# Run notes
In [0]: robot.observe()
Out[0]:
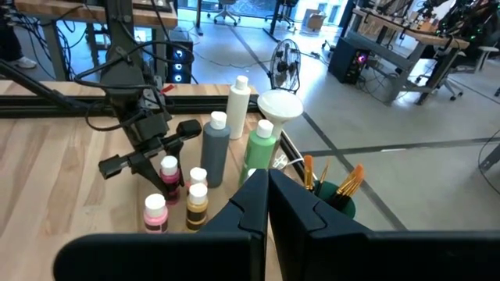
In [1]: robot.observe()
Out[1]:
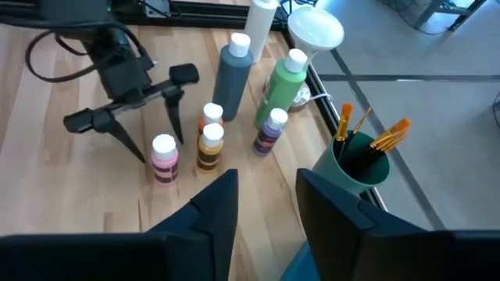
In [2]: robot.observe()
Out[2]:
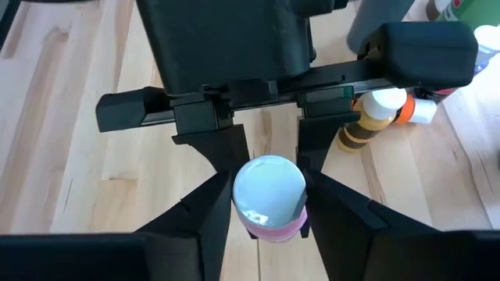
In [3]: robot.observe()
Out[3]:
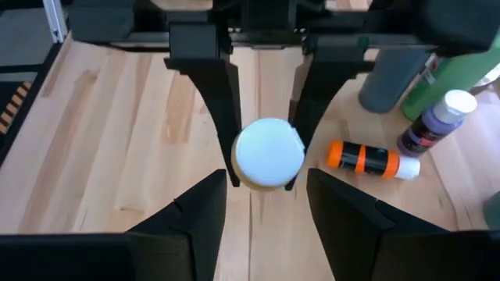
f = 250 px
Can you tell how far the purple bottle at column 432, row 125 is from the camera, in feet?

0.8 feet

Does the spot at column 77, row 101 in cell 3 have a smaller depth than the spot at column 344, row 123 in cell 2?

nope

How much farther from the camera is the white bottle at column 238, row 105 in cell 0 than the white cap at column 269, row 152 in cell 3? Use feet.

1.6 feet

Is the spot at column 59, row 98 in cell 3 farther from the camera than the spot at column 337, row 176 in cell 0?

nope

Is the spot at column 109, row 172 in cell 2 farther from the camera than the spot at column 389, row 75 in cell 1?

nope

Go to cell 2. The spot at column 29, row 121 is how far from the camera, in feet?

1.1 feet

